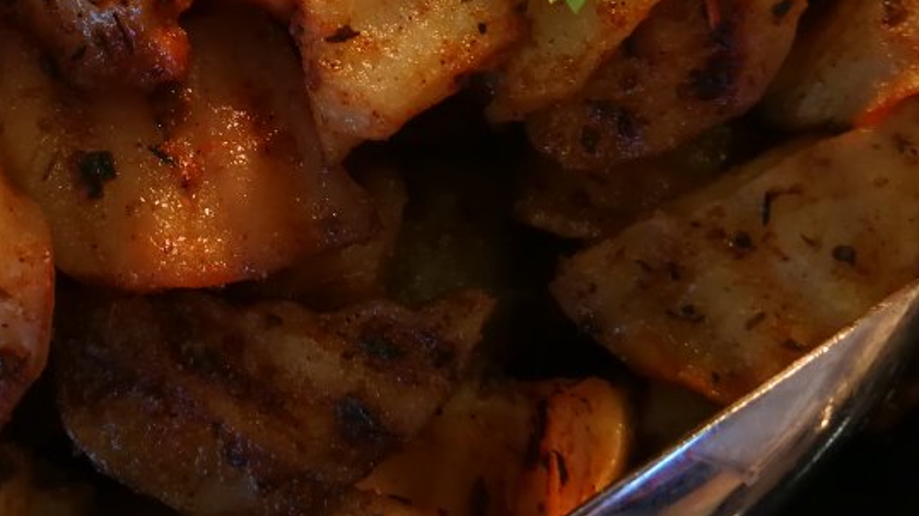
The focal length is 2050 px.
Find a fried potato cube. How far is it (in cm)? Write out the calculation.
Location: (255, 395)
Edges: (58, 407), (463, 371)
Span in the image = sqrt((463 - 58)**2 + (407 - 371)**2) = 407 px
Physical span ~ 4.8 cm
Distance from the camera = focal length * physical span / span in the image = 2050 * 4.8 / 407 = 24.2 cm
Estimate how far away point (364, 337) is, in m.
0.248
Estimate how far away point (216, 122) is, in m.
0.255
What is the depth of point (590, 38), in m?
0.249
